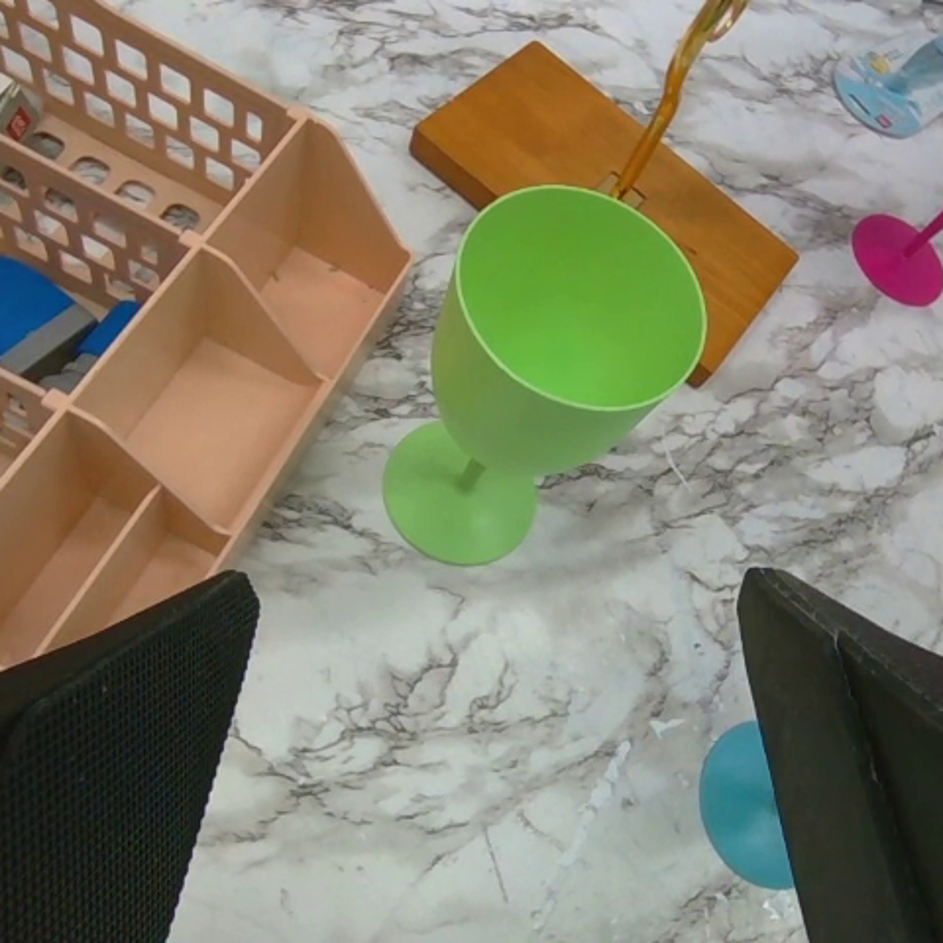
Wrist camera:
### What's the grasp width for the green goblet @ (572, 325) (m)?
0.07 m

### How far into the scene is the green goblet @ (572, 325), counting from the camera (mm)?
326 mm

